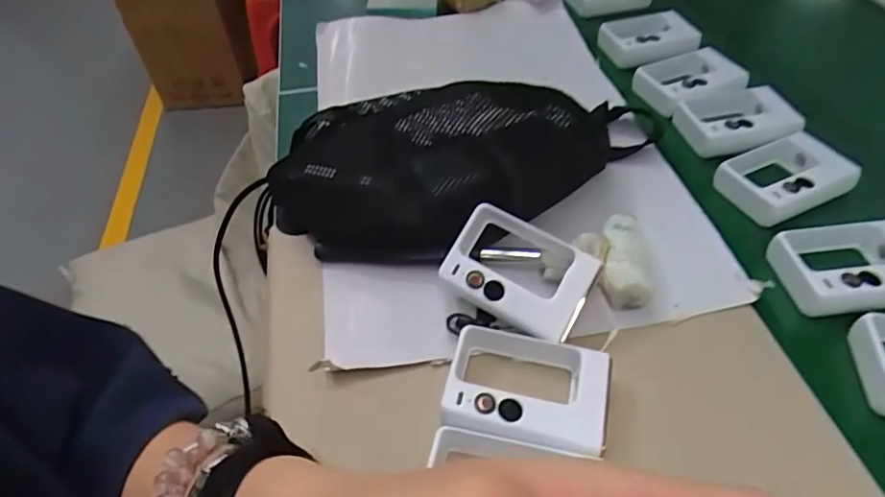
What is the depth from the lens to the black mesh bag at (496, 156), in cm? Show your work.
Opposite edges: (272, 203), (659, 131)
True size parallel to the image plane ≈ 31.9 cm
Size in pixels = √((659 − 272)² + (203 − 131)²) = 394 px
Focal length ≈ 550 px
Depth = focal length × true size ÷ size in pixels = 550 × 31.9 ÷ 394 = 44.5 cm
